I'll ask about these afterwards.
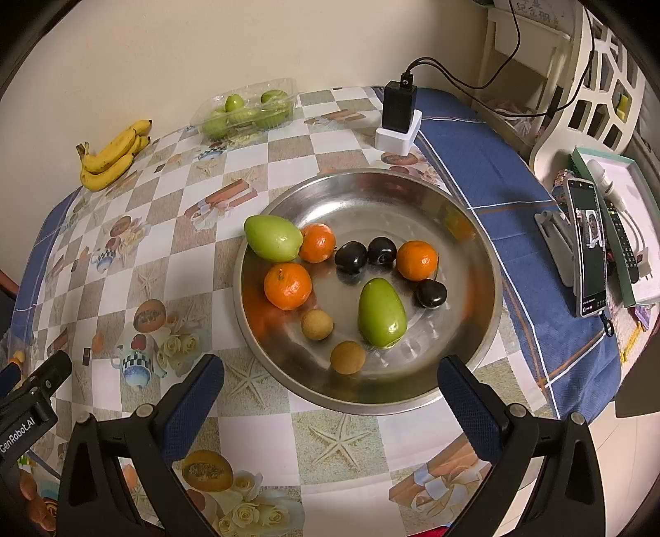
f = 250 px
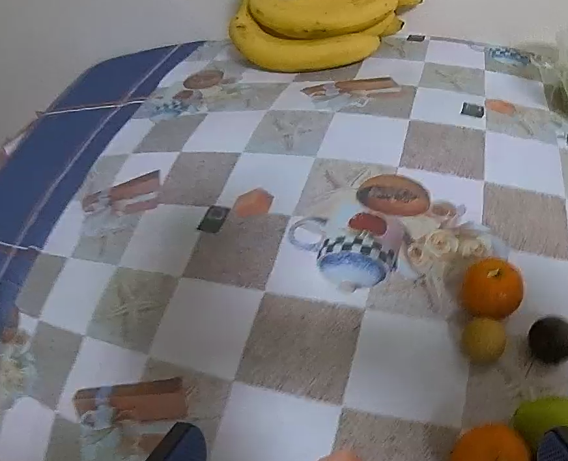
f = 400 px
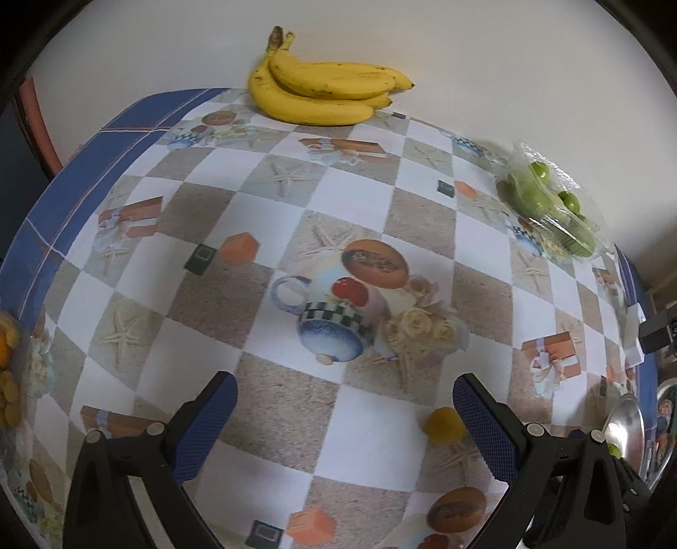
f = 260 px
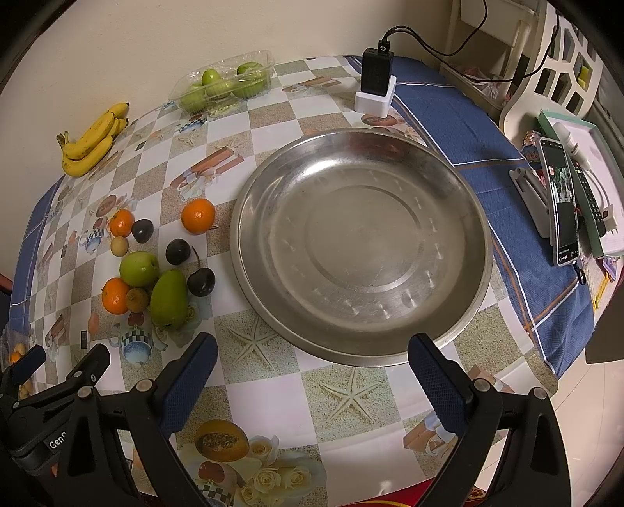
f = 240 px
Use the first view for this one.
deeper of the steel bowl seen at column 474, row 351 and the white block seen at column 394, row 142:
white block
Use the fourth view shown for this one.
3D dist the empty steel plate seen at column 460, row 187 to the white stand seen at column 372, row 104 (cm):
17.6
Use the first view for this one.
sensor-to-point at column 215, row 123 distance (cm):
33.2
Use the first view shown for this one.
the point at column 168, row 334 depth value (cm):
22.0
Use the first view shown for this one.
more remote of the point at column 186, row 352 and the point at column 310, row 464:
point at column 186, row 352
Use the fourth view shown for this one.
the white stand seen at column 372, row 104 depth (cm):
26.9
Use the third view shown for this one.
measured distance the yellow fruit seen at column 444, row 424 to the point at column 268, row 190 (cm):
22.8
